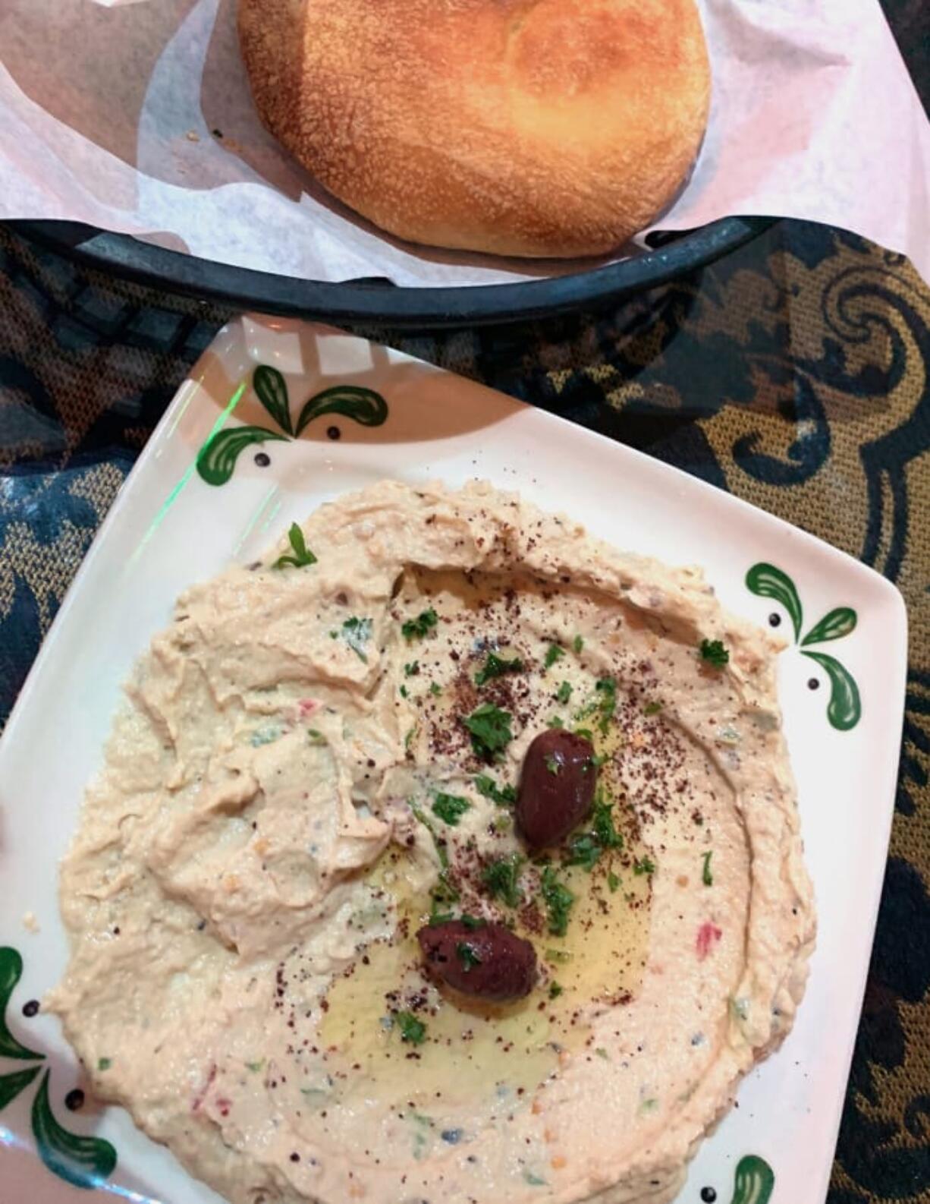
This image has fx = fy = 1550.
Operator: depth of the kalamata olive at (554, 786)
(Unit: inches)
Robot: 13 inches
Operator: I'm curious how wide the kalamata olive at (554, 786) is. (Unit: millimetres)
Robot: 16 millimetres
